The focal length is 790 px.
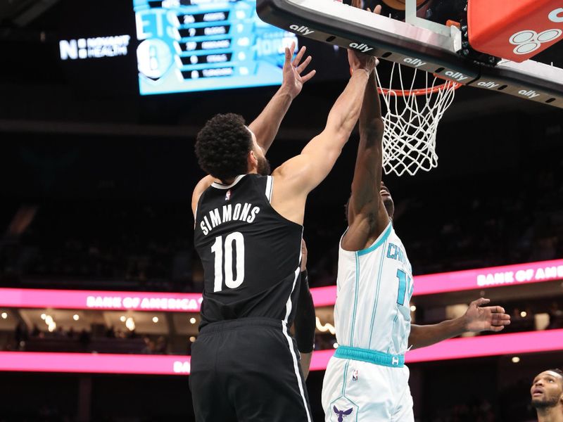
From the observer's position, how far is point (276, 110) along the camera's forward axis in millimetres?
4008

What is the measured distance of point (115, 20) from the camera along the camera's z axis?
14.9 meters

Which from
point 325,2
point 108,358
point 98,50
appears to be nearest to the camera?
point 325,2

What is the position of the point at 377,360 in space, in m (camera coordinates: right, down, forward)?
(0.47, 0.73, 3.87)

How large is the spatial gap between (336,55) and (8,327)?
13083 mm

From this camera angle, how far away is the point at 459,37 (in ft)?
13.4

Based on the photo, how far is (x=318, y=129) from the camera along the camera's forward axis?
20969 millimetres

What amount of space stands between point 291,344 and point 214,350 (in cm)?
28

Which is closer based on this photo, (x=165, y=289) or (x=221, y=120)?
(x=221, y=120)

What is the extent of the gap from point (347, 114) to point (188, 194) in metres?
19.3

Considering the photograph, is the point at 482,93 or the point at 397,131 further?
the point at 482,93

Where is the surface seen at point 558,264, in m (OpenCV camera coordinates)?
(5.10, 0.98, 14.60)

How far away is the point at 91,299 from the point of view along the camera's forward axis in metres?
18.3

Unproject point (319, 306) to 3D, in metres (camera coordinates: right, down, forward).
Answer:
(0.91, 2.25, 18.72)

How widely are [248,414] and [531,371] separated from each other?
50.1 feet

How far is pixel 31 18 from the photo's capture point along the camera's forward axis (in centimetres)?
2009

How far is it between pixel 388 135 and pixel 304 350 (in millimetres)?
1612

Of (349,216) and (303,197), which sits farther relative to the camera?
(349,216)

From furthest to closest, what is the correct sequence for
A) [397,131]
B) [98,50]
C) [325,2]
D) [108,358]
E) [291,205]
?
[108,358] → [98,50] → [397,131] → [325,2] → [291,205]

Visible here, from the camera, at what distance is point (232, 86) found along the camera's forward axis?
14203 mm

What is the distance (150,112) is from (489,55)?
1778 cm

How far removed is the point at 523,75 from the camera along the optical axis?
4.25 meters

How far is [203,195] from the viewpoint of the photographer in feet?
10.8
